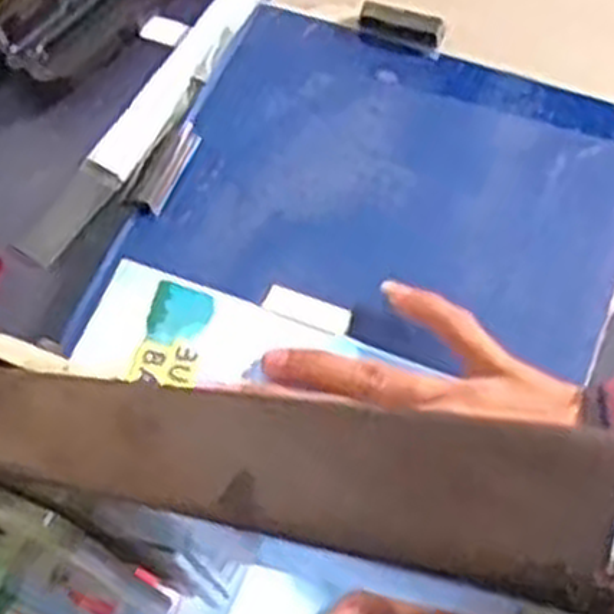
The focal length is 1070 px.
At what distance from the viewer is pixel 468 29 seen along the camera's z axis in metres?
0.510

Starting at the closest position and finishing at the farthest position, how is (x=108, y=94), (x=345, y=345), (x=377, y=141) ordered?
1. (x=345, y=345)
2. (x=377, y=141)
3. (x=108, y=94)

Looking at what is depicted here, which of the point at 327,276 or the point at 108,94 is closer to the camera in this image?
the point at 327,276

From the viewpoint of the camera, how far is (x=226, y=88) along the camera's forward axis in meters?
0.506

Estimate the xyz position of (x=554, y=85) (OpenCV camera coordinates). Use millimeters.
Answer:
(117, -105, 500)

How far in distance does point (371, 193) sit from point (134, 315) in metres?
0.117

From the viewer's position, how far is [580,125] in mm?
485

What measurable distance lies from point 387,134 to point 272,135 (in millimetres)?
53

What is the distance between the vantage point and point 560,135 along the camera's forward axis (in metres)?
0.483

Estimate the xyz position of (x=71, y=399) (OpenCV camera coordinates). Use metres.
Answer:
(-0.061, 0.023, 0.281)

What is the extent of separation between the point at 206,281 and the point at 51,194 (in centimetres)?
11.2

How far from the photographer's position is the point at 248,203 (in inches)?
18.85

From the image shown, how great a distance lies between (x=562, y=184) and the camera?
1.559ft

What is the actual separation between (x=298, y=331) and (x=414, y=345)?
1.92 inches

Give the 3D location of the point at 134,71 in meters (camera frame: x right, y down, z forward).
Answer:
(-0.088, -0.121, 0.547)

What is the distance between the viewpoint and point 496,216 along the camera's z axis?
0.472 metres

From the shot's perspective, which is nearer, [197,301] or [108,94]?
[197,301]

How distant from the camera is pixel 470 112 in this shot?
493mm

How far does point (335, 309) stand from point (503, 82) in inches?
5.62

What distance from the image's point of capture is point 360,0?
0.528 m

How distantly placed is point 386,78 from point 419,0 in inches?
1.87

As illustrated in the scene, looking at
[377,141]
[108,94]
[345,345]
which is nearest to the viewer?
[345,345]
